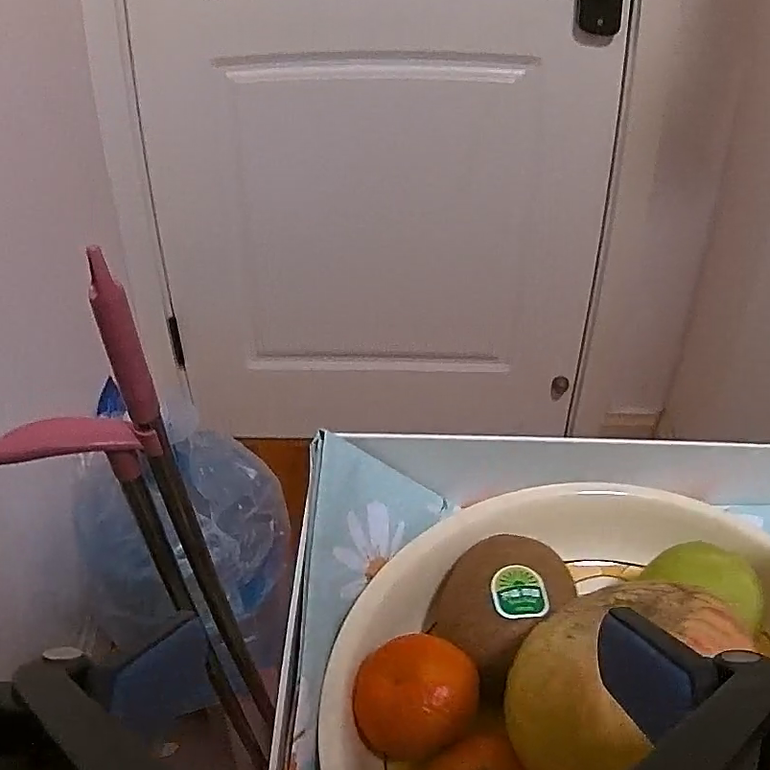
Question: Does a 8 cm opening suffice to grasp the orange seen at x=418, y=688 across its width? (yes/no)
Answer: Yes.

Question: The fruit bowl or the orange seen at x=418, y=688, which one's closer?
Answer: Closer: the orange

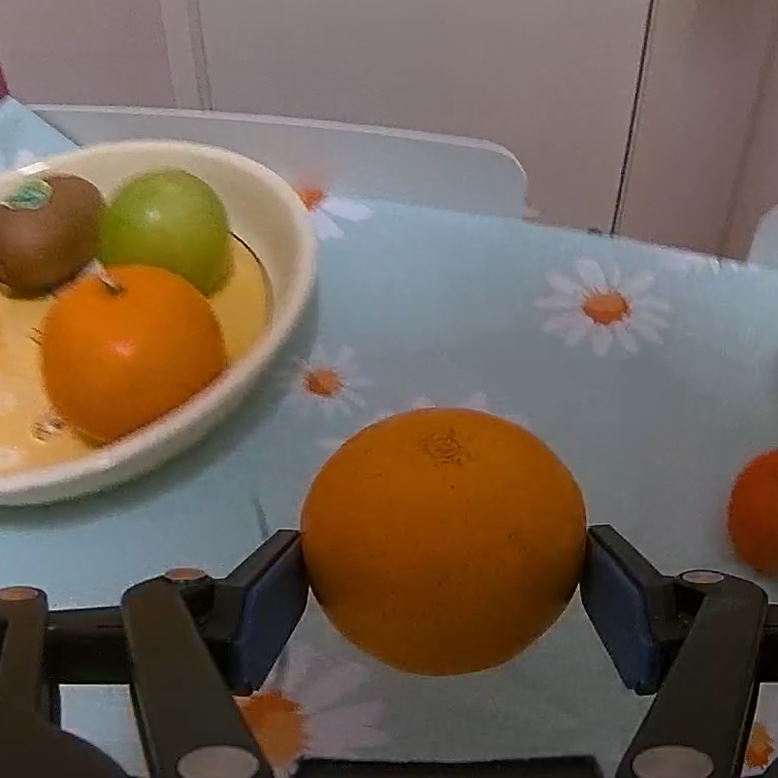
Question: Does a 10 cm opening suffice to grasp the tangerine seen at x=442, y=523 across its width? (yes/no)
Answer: Yes.

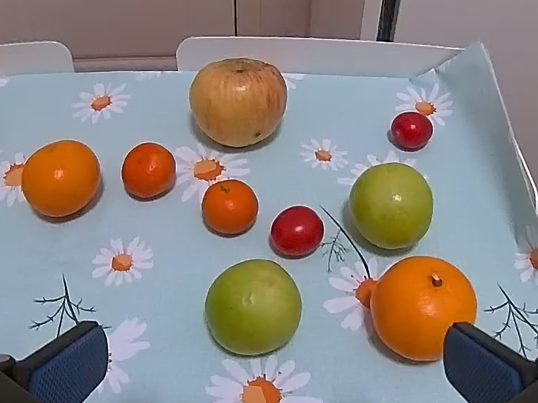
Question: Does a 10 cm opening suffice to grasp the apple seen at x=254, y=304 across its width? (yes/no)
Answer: Yes.

